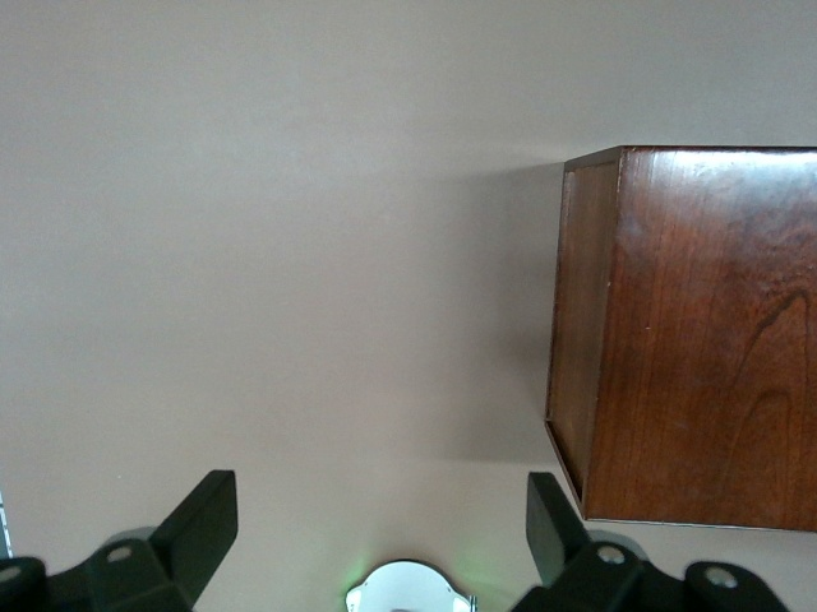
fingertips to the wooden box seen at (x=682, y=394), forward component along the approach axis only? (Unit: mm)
271 mm
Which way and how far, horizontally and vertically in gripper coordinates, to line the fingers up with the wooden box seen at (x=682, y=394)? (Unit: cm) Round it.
right: 25 cm, down: 4 cm
